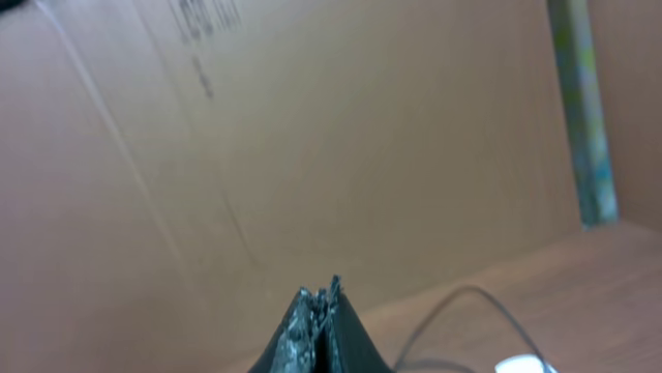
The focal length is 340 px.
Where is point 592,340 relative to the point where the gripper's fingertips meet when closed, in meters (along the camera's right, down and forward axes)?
(0.365, 0.179, 0.365)

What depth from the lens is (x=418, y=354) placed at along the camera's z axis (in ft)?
1.83

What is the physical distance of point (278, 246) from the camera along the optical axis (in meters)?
0.68

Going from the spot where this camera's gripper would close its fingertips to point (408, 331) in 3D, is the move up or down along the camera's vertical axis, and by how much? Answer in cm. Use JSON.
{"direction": "down", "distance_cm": 23.5}

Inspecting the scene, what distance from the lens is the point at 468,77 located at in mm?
620

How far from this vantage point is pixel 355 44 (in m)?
0.60

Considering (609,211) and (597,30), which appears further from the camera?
(609,211)

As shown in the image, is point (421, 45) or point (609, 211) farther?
point (609, 211)

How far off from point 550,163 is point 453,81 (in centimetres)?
26.3

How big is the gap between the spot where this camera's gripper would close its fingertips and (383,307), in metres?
0.67

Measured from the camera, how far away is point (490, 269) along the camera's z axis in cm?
68.3

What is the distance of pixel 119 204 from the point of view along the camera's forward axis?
0.64m

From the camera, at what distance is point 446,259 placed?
69.9 cm

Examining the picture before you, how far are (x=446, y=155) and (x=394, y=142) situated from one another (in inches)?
4.20

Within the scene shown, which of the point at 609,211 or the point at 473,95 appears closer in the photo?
the point at 473,95

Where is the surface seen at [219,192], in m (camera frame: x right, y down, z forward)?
(-0.209, 0.014, 0.650)

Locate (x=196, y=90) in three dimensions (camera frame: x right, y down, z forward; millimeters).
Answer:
(-239, -171, 605)

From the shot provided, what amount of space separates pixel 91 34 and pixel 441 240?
752 mm

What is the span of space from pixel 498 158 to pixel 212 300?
0.65m

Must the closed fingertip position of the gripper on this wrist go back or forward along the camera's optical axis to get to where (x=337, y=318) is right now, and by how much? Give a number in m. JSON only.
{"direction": "back", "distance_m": 0.022}

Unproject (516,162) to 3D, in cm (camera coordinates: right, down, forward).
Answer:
(37.4, -4.6, 66.3)

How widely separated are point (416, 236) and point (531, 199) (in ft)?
0.81

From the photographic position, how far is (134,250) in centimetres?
66.4

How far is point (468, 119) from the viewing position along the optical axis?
63.9cm

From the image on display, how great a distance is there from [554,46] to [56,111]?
0.92 metres
